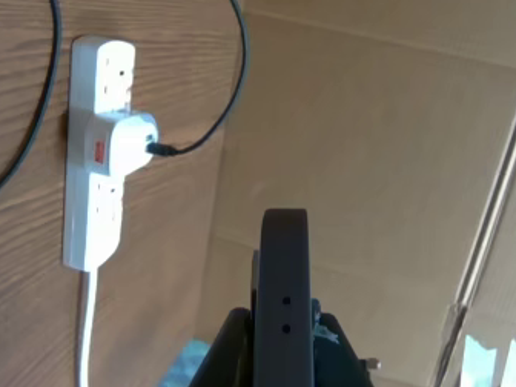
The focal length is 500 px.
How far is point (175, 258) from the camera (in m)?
0.73
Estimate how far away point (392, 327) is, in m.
0.82
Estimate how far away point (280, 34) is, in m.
0.75
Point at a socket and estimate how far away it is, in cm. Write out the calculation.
Pixel: (111, 132)
Opposite edges: (68, 152), (151, 156)
Apparent size = √((151 - 68)² + (156 - 152)²) = 83 px
Actual size ≈ 6.6 cm
Distance = focal length · actual size / apparent size = 500 · 6.6 / 83 = 39.8 cm
